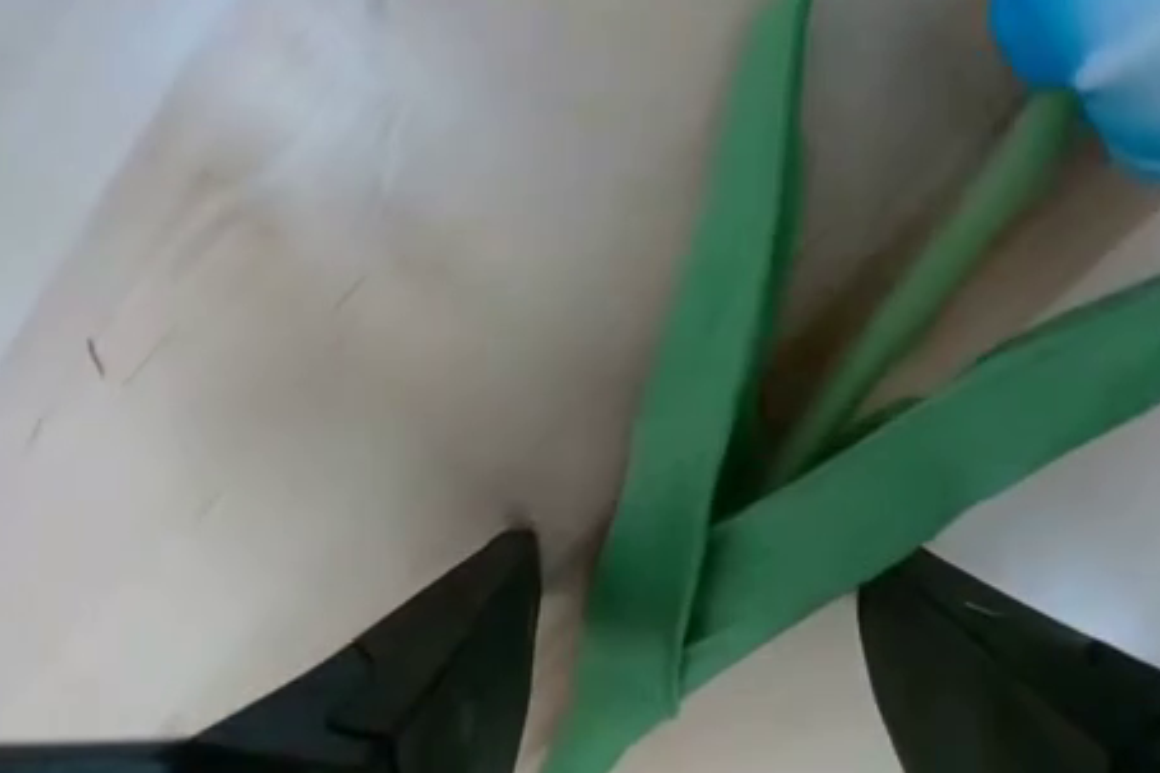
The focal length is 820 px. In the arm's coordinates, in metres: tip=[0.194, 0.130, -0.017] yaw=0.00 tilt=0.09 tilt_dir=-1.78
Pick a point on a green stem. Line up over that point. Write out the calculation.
Green stem: pixel (1013, 177)
Where the gripper would land: (698, 573)
Error right in the image ≈ 0.029 m
Error up in the image ≈ 0.052 m
Image right, in the arm's axes = (cos(yaw), sin(yaw)) = (cos(0.00), sin(0.00)) = (1.000, 0.000)
Image up, in the arm's axes = (-sin(yaw), cos(yaw)) = (0.000, 1.000)
Move = error right × image right + error up × image up = 0.029 × (1.000, 0.000) + 0.052 × (0.000, 1.000) = (0.029, 0.052) m
Goal = tip + move = (0.194, 0.130) + (0.029, 0.052) = (0.223, 0.182) m
Length of the move = √(0.029² + 0.052²) = 0.060 m
Lined up before the move (within 0.02 m)? 0.060 ≥ 0.02, so no
